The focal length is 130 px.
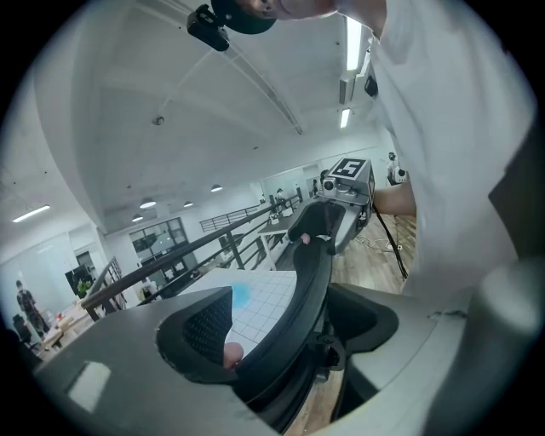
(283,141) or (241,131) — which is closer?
(241,131)

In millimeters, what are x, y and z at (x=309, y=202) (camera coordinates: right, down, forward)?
(69, -35, 247)

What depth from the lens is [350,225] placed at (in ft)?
0.560

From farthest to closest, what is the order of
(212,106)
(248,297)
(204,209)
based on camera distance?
(204,209), (212,106), (248,297)

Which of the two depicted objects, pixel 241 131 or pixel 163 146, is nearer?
pixel 163 146

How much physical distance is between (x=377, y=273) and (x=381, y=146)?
15.042 ft

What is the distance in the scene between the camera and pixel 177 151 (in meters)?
2.855

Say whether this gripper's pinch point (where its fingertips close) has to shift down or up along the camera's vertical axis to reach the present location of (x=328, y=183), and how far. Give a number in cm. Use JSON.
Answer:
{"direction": "up", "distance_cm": 12.4}

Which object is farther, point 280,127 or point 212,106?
point 280,127

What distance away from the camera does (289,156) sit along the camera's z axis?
4.590 metres

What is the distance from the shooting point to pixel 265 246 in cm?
188.3

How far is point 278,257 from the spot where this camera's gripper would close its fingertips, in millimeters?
2205

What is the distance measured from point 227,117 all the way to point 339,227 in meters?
3.481

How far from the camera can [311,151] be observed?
432.2cm

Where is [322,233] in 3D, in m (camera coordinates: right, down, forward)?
(0.099, 0.028, 0.255)

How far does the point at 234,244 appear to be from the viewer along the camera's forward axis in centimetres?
154.1

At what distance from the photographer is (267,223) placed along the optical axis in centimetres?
228.9

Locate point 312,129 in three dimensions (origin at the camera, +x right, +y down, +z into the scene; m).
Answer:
(1.412, -3.303, 4.054)

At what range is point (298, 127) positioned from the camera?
3608 mm

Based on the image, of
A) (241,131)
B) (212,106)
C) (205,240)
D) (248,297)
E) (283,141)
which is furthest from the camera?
(283,141)

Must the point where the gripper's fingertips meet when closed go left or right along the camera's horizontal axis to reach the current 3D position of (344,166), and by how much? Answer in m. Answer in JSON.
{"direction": "right", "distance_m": 0.134}

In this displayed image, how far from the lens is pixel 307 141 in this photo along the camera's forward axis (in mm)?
4242

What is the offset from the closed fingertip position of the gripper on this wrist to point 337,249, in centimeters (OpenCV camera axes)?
(7.5, -1.4, 4.6)

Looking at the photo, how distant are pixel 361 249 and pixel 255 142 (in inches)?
178.73

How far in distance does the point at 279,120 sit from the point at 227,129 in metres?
1.459

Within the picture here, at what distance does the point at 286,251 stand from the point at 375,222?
6.827ft

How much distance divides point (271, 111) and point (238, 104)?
89.5 cm
